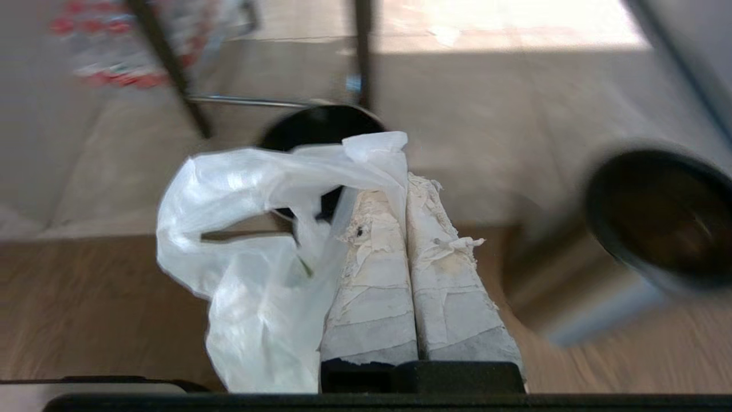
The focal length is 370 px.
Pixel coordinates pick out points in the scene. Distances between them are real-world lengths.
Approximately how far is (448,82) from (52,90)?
0.919m

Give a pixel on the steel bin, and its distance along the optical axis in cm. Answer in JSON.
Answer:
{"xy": [657, 228], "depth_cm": 51.6}

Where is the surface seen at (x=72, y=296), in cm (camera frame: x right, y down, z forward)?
(-56.8, 17.0, 70.2)

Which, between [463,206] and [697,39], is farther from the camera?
[697,39]

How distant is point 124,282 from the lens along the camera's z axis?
71.4cm

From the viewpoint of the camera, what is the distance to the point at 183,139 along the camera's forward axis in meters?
0.886

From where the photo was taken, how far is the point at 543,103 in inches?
36.71

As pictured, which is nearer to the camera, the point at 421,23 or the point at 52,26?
the point at 52,26

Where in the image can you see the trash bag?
(257, 274)

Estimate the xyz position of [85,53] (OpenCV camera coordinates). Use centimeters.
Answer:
(-63.4, -34.6, 82.0)

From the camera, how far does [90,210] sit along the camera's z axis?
79.3cm

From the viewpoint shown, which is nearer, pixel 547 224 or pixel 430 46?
pixel 547 224

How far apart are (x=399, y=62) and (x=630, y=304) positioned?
78.6 cm

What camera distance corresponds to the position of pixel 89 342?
26.04 inches

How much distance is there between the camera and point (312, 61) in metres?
1.014

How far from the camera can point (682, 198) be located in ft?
1.594

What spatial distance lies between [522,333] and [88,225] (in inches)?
35.54

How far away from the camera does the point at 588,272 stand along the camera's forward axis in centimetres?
49.9

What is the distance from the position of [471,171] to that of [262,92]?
56.7cm
